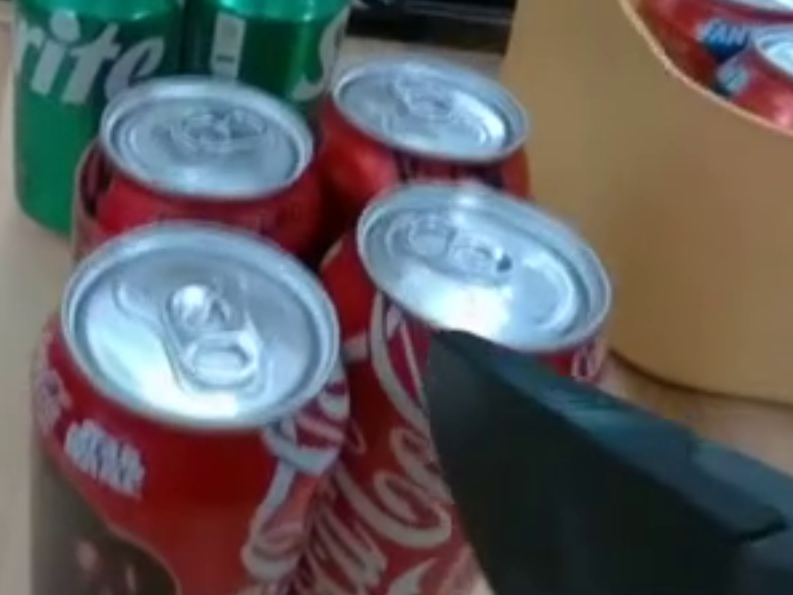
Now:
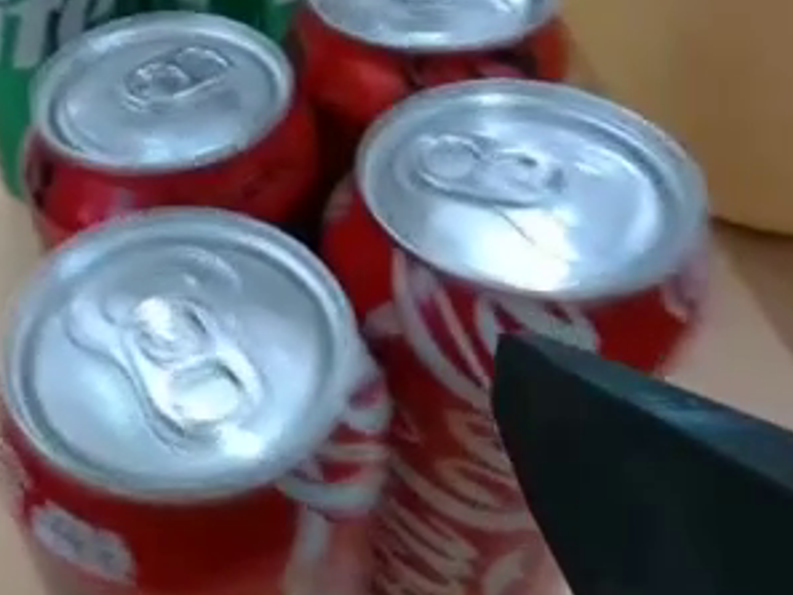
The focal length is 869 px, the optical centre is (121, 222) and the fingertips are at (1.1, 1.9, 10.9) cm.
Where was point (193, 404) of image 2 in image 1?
[209, 365]
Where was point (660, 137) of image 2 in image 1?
[589, 253]
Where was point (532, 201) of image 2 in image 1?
[484, 279]
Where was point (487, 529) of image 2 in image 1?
[399, 542]
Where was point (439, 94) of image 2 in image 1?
[426, 188]
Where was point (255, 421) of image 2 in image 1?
[255, 387]
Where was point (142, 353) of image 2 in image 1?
[175, 323]
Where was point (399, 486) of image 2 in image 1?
[335, 494]
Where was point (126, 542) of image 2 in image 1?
[143, 459]
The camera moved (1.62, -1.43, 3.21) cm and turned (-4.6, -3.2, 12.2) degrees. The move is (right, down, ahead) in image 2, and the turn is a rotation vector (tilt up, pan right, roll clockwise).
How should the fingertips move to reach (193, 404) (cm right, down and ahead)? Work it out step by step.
Match in image 1: (209, 365)
Lens distortion: small
Without the rotation = (209, 365) rotated by (4.6, 3.2, -12.2) degrees = (278, 269)
Shift in y = 269 − 404 = -135 px
Pixels from centre = 269 − 222 = 47 px
Depth = (focal length × move down − pixels from centre × move ahead) ÷ shift = (869 × (-1.43) − 47 × 3.21) ÷ (-135) = (-1242.67 − 150.87) ÷ (-135) = -1393.54 ÷ (-135) = 10.3 cm
Right of the camera = (x − centre x) × depth ÷ focal length = (193 − 121) × 10.3 ÷ 869 = 0.9 cm
Down from the camera = (y − centre y) × depth ÷ focal length = (404 − 222) × 10.3 ÷ 869 = 2.2 cm
Offset = (right, down, depth) − fingertips = (0.9, 2.2, 10.3) − (1.1, 1.9, 10.9) = (-0.2, 0.3, -0.6) cm
Between the fingers? yes
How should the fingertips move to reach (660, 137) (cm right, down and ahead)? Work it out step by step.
Match in image 1: (589, 253)
Lens distortion: small
Without the rotation = (589, 253) rotated by (4.6, 3.2, -12.2) degrees = (644, 75)
Shift in y = 75 − 137 = -62 px
Pixels from centre = 75 − 222 = -147 px
Depth = (focal length × move down − pixels from centre × move ahead) ÷ shift = (869 × (-1.43) − (-147) × 3.21) ÷ (-62) = (-1242.67 − (-471.87)) ÷ (-62) = -770.8 ÷ (-62) = 12.4 cm
Right of the camera = (x − centre x) × depth ÷ focal length = (660 − 121) × 12.4 ÷ 869 = 7.7 cm
Down from the camera = (y − centre y) × depth ÷ focal length = (137 − 222) × 12.4 ÷ 869 = -1.2 cm
Offset = (right, down, depth) − fingertips = (7.7, -1.2, 12.4) − (1.1, 1.9, 10.9) = (6.6, -3.1, 1.5) cm
Between the fingers? no
